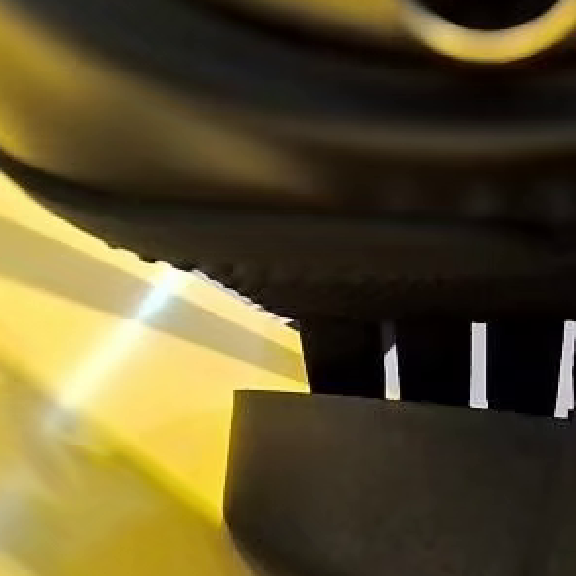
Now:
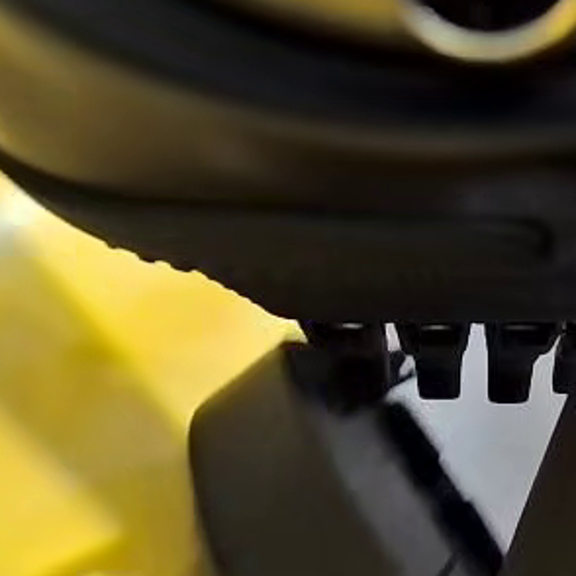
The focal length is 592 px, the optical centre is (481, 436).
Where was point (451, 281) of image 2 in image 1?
on the gripper
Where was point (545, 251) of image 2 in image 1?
on the gripper
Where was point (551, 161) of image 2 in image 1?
on the gripper
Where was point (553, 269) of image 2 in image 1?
on the gripper
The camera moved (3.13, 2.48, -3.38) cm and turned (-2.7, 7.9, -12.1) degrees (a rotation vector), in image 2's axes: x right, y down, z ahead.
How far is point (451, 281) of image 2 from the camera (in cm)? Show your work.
Match in image 1: it moves with the camera, so can't triangulate
Depth by eye ~ 6.4 cm
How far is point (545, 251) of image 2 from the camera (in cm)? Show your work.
Match in image 1: it moves with the camera, so can't triangulate
Depth by eye ~ 5.7 cm
